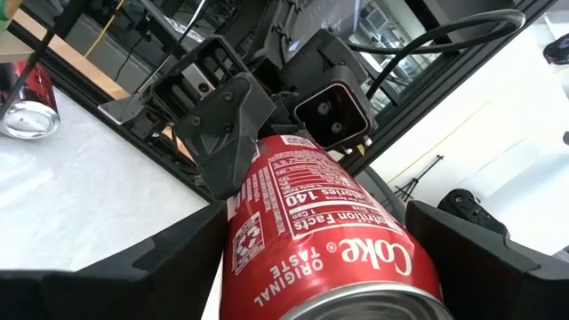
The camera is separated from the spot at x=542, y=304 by 0.054 m.
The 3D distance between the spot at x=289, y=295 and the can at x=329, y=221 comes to 0.021 m.
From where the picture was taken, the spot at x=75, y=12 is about 1.810 m away.
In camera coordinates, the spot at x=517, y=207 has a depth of 2.508 m.
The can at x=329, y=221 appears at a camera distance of 0.076 m.
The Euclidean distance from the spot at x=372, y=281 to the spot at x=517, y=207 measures 3.192 m.
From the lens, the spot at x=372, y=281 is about 0.064 m away.
